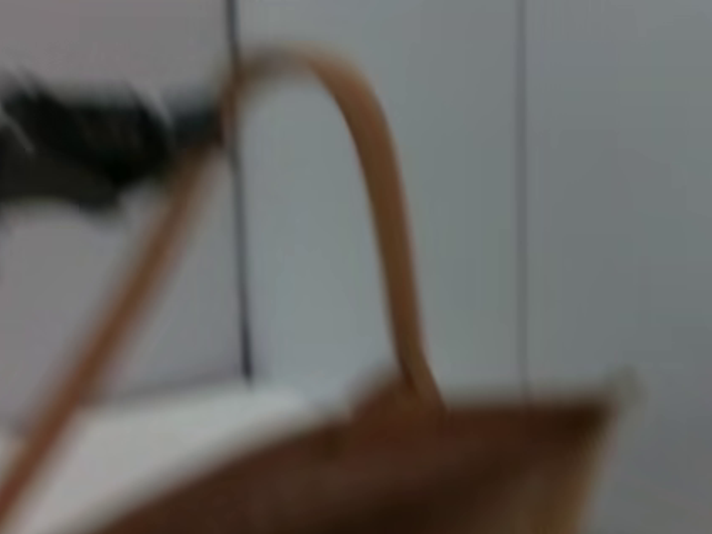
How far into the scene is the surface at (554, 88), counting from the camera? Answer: 0.559 m
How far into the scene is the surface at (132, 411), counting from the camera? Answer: 0.885 m
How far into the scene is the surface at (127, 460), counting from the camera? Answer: 0.777 m
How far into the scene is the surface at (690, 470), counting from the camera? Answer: 0.512 m
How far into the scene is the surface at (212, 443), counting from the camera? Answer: 0.804 m
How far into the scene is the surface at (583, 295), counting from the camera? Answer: 0.559 m
